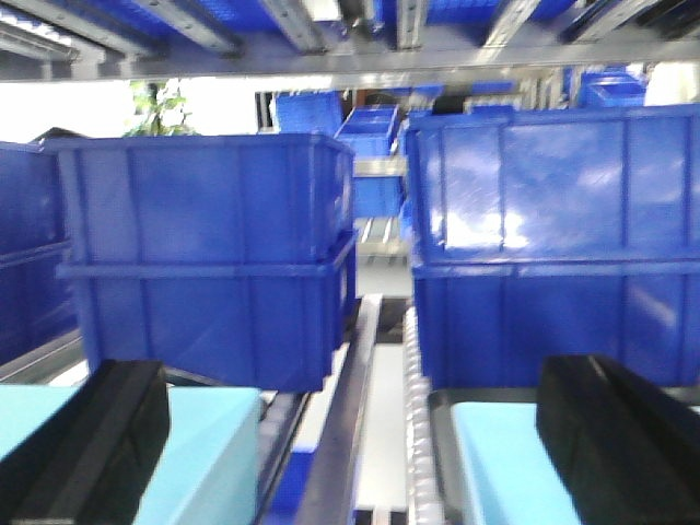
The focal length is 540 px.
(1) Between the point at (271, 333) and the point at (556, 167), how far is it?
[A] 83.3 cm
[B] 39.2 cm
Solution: B
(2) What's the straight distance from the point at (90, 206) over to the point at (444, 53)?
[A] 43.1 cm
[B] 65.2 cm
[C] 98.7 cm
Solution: B
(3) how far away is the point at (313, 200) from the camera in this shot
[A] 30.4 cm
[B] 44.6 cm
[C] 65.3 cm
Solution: C
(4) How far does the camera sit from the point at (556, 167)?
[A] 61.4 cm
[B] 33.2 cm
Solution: A
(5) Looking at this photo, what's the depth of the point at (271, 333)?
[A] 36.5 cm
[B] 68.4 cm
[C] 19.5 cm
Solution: B
